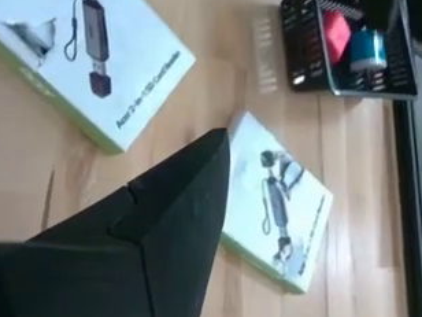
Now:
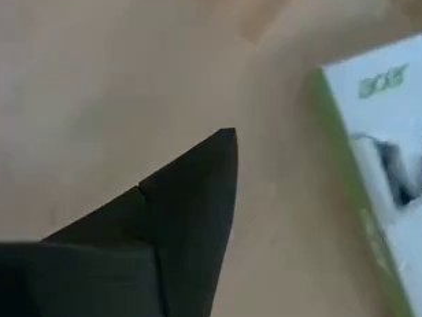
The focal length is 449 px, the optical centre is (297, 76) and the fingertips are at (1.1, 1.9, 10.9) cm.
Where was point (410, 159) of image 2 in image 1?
[38, 29]
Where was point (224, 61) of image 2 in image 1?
out of view
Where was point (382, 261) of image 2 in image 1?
[48, 91]
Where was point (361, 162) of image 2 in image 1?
[3, 39]
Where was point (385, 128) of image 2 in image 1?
[11, 15]
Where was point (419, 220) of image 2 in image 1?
[58, 59]
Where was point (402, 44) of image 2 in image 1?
out of view
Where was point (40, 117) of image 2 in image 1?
out of view
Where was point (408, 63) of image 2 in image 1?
out of view
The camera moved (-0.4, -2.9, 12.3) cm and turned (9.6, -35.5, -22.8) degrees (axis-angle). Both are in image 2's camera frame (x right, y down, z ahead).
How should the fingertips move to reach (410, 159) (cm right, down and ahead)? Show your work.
Match in image 1: (38, 29)
Lens distortion: small
Without the rotation = (38, 29) rotated by (-9.6, 35.5, 22.8) degrees = (354, 74)
Disparity in y = 74 - 159 = -85 px
Pixels from centre = 74 - 76 = -2 px
Depth = (focal length * move down - pixels from centre * move ahead) / disparity = (449 * (-2.9) - (-2) * 12.3) / (-85) = (-1302.1 - (-24.6)) / (-85) = -1277.5 / (-85) = 15.0 cm
Right of the camera = (x - centre x) * depth / focal length = (410 - 297) * 15.0 / 449 = 3.8 cm
Down from the camera = (y - centre y) * depth / focal length = (159 - 76) * 15.0 / 449 = 2.8 cm
Offset = (right, down, depth) - fingertips = (3.8, 2.8, 15.0) - (1.1, 1.9, 10.9) = (2.7, 0.9, 4.1) cm
If I closed now, would that point be between the fingertips? no
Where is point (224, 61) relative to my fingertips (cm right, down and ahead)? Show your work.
Match in image 1: out of view, so can't triangulate
Depth by eye: about 14.6 cm
Right of the camera = (x - centre x) * depth / focal length = (224 - 297) * 14.6 / 449 = -2.4 cm
Down from the camera = (y - centre y) * depth / focal length = (61 - 76) * 14.6 / 449 = -0.5 cm
Offset = (right, down, depth) - fingertips = (-2.4, -0.5, 14.6) - (1.1, 1.9, 10.9) = (-3.5, -2.4, 3.7) cm
If I closed now, would that point be between the fingertips? no
